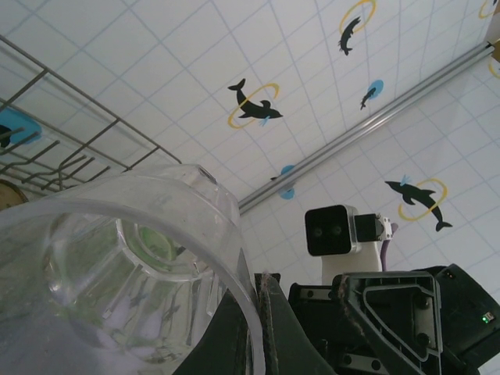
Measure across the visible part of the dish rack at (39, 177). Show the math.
Physical size: about 17.4 cm
Edges: (27, 191), (91, 97)
Size in the image = sqrt((91 - 27)^2 + (191 - 97)^2) = 114 px
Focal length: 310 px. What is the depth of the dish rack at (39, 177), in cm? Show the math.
Depth = focal length * physical size / size in the image = 310 * 17.4 / 114 = 47.3 cm
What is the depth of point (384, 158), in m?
0.856
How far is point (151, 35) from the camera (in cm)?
42.6
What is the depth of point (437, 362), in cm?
16.1
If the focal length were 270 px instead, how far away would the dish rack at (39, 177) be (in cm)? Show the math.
Depth = focal length * physical size / size in the image = 270 * 17.4 / 114 = 41.2 cm
